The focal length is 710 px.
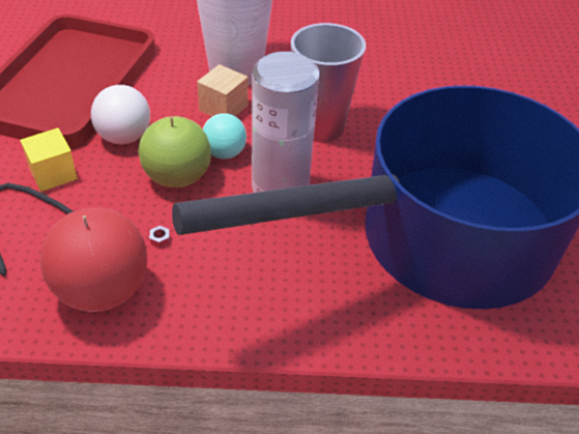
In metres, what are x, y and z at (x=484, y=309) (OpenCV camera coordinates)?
(0.154, 0.073, 0.570)

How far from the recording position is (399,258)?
568mm

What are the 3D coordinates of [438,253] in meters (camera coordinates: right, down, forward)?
(0.111, 0.027, 0.534)

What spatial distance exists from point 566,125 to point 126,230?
36.3 cm

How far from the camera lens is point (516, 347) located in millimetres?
547

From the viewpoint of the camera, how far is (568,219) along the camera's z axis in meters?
0.510

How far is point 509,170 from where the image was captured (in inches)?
25.87

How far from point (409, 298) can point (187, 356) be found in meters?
0.183

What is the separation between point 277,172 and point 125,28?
318 millimetres

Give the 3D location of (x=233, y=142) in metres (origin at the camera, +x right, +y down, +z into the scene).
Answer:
(-0.052, -0.069, 0.655)

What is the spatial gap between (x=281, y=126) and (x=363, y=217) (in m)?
0.122

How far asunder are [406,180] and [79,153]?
315 mm

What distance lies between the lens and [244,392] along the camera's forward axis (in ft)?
5.021

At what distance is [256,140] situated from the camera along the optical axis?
594mm

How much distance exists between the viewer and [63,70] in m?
0.767

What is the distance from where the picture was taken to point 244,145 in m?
0.697

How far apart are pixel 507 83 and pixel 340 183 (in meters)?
0.356

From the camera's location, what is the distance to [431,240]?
0.530 metres
